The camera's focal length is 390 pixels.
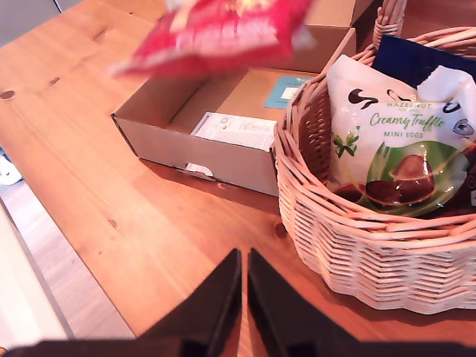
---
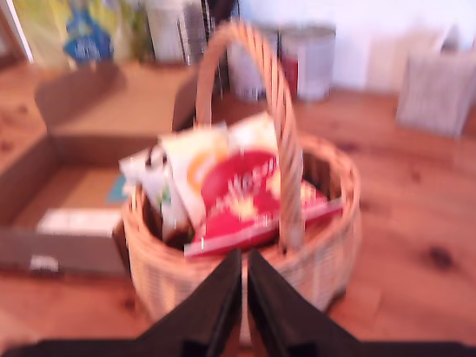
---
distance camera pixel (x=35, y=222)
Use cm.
50.9 cm
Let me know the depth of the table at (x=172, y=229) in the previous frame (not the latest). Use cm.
38.8 cm
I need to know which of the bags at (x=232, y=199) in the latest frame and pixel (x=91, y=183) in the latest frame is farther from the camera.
pixel (x=91, y=183) in the latest frame
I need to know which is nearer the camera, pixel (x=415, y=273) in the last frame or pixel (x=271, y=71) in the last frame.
pixel (x=271, y=71) in the last frame
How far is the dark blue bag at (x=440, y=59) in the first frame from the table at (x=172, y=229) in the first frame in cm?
26.9 cm
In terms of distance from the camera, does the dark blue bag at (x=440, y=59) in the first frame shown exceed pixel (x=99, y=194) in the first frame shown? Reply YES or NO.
NO
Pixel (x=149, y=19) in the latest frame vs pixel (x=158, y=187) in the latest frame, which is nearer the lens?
pixel (x=158, y=187) in the latest frame
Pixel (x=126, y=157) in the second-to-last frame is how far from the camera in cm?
47.5 cm
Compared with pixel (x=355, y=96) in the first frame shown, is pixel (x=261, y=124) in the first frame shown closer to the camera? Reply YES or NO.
NO
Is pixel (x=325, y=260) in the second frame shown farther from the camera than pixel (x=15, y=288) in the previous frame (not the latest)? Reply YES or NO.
NO
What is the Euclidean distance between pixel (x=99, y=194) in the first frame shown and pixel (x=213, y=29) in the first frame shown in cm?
29.3 cm
